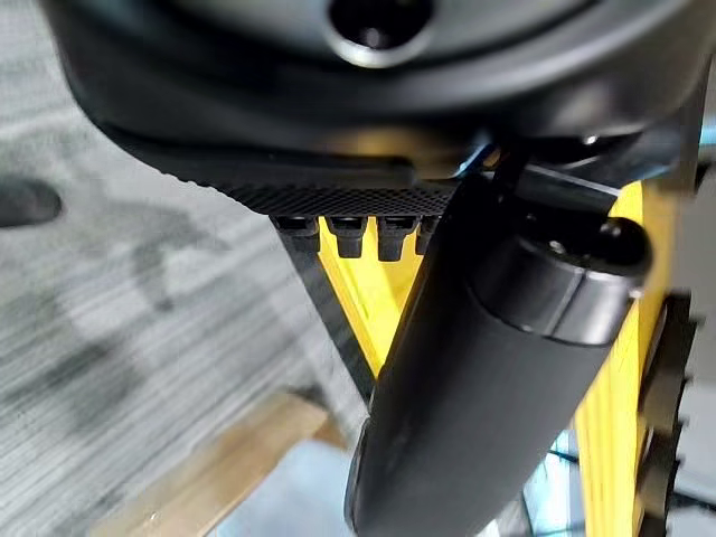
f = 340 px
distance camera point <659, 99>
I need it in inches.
Approx. 1.8 inches

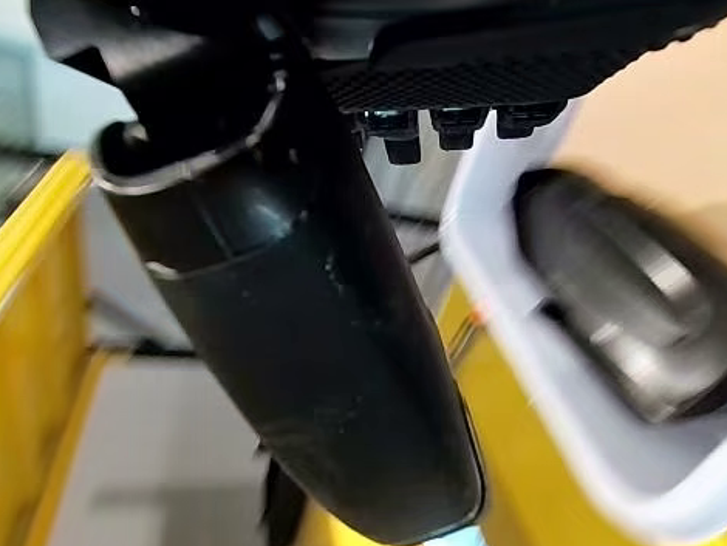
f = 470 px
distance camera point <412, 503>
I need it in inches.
Approx. 3.2 inches

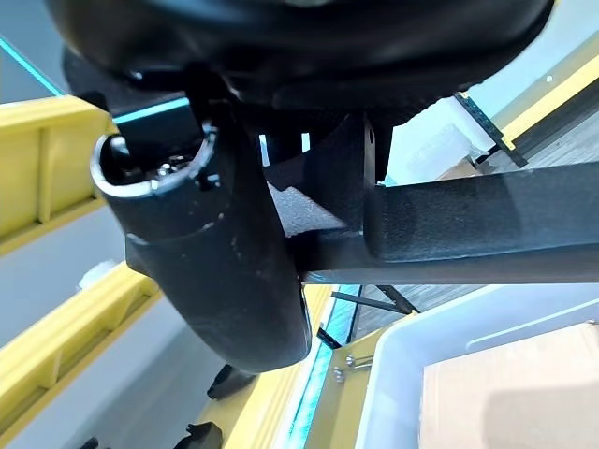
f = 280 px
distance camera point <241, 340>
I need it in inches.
Approx. 2.9 inches

